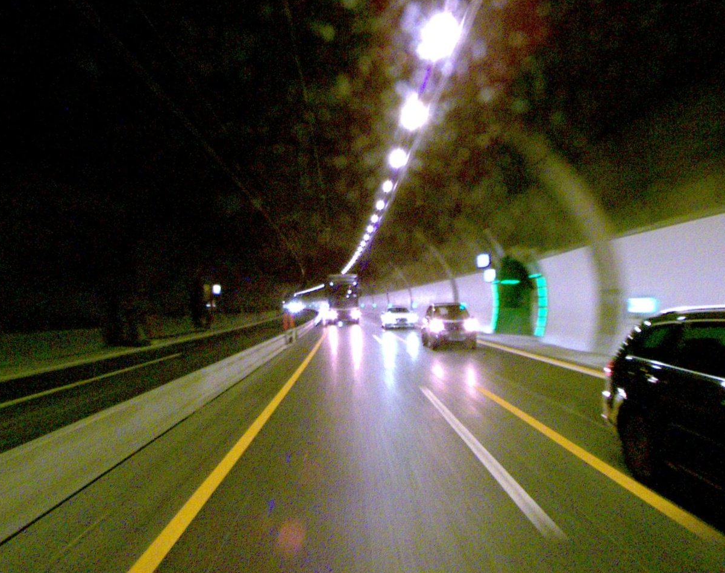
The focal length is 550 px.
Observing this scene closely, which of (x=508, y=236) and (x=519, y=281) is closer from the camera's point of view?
(x=508, y=236)

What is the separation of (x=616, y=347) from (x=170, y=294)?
2803cm

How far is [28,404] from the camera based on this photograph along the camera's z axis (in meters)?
9.90

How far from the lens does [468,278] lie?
30783 mm

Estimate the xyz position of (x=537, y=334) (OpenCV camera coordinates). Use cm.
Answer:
(756, 208, 2372)

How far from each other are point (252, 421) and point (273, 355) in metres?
8.44

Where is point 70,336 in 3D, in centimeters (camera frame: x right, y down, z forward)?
(-1014, 174, 1881)

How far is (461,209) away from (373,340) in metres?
6.93

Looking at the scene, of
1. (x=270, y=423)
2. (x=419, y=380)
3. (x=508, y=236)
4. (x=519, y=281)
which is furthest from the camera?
(x=519, y=281)

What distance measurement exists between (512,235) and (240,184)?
40.9 ft

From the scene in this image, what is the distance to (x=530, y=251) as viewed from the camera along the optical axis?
65.6ft

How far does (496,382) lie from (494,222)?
1123 cm

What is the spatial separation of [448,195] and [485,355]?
871 centimetres

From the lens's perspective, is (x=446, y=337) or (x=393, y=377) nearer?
(x=393, y=377)

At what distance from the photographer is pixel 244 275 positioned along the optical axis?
163 feet

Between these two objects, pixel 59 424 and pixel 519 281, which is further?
pixel 519 281

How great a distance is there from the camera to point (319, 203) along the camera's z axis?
3542 cm

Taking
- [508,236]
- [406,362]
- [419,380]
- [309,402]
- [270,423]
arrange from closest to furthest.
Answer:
[270,423], [309,402], [419,380], [406,362], [508,236]

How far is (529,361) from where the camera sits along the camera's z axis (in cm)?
1513

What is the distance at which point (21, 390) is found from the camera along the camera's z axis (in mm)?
11760

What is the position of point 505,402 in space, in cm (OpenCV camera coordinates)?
(240, 194, 915)

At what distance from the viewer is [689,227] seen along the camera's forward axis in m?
10.9

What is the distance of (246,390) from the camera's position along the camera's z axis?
10891mm
